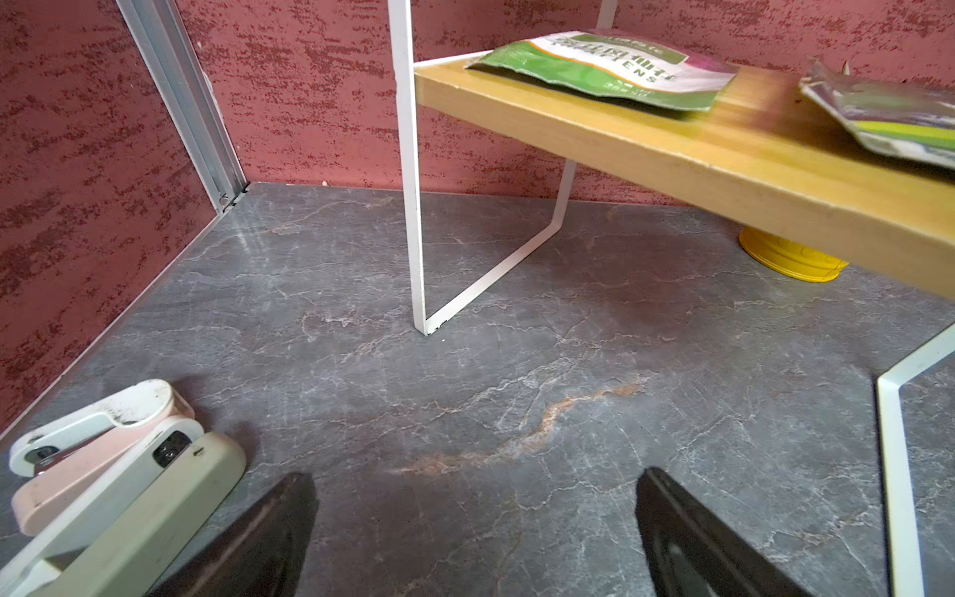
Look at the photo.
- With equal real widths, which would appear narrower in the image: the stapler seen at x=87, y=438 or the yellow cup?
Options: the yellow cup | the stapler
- the yellow cup
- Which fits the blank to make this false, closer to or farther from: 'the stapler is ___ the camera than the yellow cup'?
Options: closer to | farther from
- farther from
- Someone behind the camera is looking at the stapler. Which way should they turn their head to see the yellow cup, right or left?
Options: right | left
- right
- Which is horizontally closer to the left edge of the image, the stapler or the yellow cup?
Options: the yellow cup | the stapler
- the stapler
